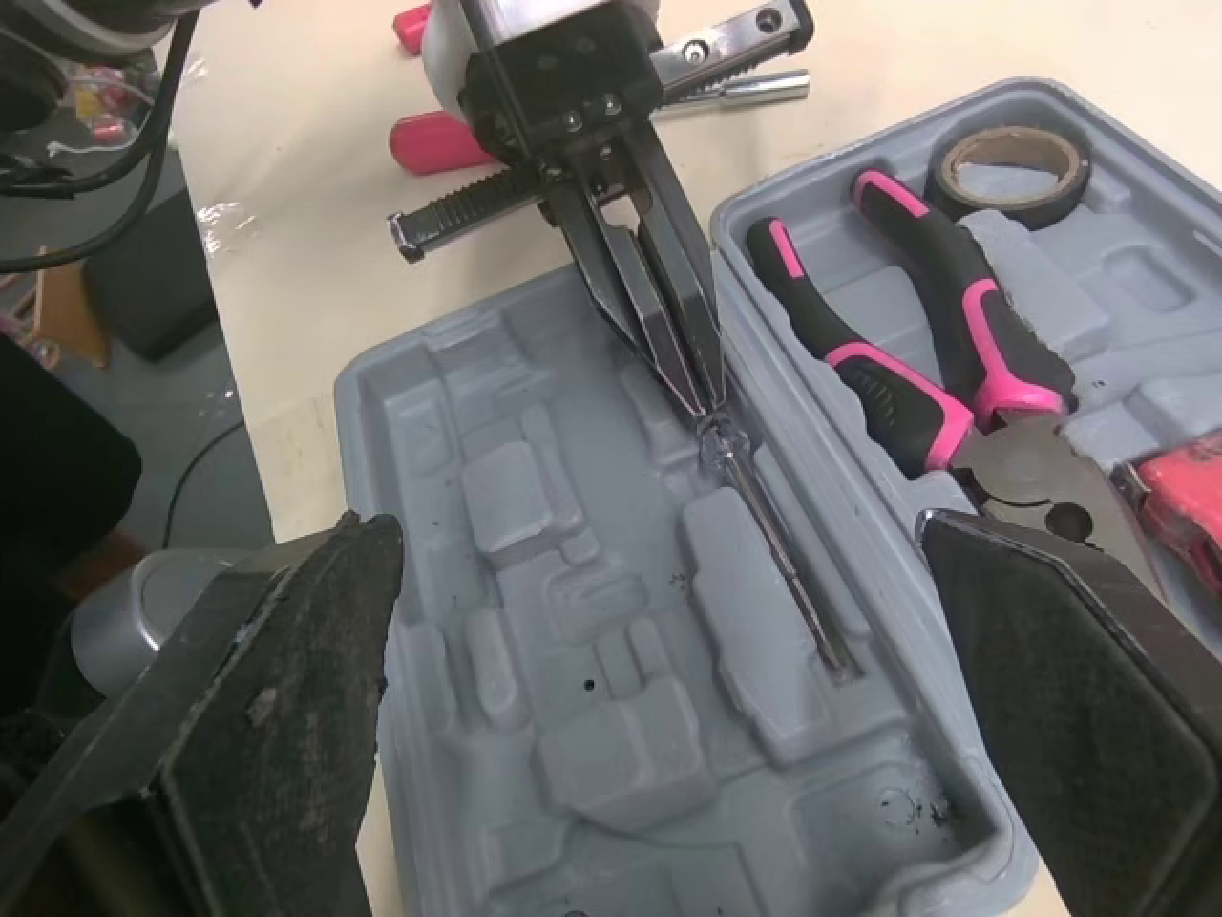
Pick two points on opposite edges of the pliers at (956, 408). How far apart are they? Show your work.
Real size ≈ 4.9 cm
Opposite edges: (892, 458), (1042, 343)
Apparent size = √((1042 - 892)² + (458 - 343)²) = 189 px
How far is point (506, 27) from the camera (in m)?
0.155
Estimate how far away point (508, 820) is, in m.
0.167
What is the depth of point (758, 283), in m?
0.220
